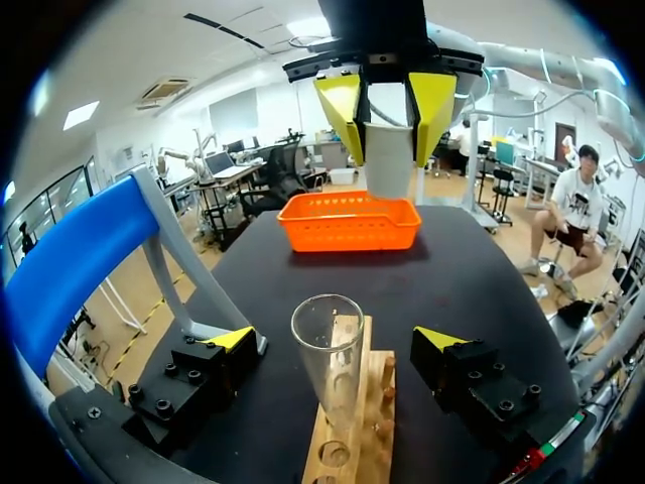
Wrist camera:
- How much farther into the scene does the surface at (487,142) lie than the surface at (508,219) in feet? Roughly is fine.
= 5
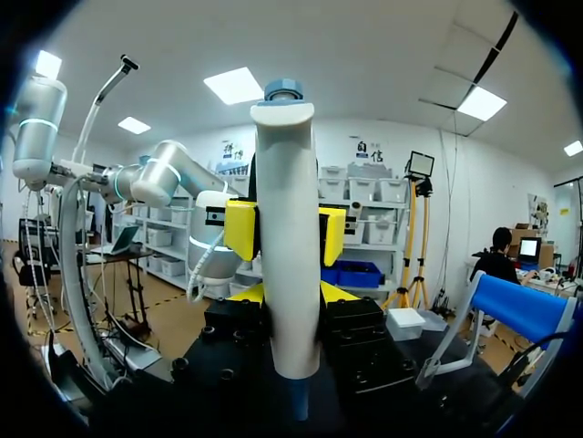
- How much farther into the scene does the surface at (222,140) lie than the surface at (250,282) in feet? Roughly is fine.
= 2
